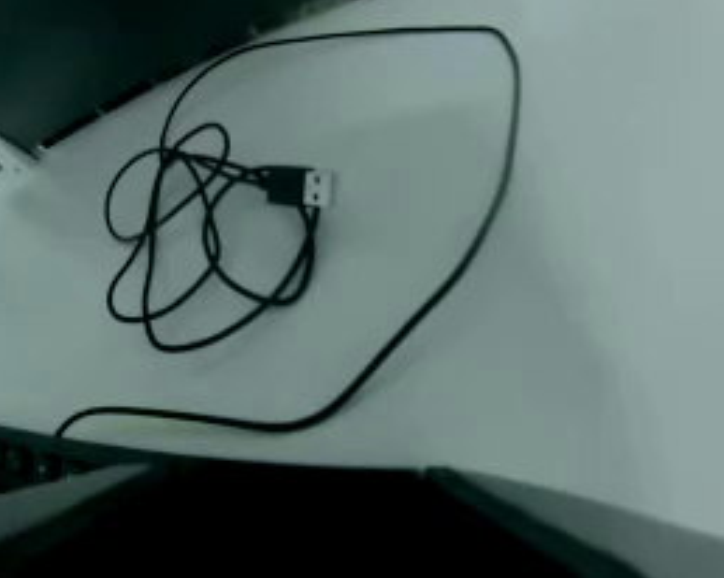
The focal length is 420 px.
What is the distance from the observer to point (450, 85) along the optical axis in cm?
18.8

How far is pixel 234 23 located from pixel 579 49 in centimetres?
23.9

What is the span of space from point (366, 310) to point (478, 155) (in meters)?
0.08

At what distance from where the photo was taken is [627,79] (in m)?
0.15

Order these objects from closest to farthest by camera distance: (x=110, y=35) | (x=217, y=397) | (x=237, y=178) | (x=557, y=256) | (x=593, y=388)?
(x=593, y=388)
(x=557, y=256)
(x=217, y=397)
(x=237, y=178)
(x=110, y=35)

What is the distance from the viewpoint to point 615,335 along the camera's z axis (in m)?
0.12

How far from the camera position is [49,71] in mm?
293

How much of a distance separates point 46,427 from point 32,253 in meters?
0.18

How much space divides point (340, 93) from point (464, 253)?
125 millimetres

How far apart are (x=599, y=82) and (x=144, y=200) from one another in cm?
25.7

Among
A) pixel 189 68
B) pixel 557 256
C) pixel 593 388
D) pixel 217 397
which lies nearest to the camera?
pixel 593 388

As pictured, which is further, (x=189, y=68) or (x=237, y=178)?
(x=189, y=68)

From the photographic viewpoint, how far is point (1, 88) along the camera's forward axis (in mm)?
300

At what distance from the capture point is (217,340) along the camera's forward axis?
0.511 ft

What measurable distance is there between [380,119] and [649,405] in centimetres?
16.0

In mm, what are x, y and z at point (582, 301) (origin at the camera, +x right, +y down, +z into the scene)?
(68, 4, 125)

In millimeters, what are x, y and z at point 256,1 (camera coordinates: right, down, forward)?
(-70, -206, 256)

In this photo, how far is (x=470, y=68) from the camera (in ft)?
0.62

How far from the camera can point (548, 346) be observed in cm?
12.3

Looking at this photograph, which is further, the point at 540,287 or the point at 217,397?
the point at 217,397

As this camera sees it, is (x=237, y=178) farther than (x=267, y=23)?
No

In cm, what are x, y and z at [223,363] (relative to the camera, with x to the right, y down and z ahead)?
(-5.5, 3.0, 16.2)

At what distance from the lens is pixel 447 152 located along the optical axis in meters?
0.17
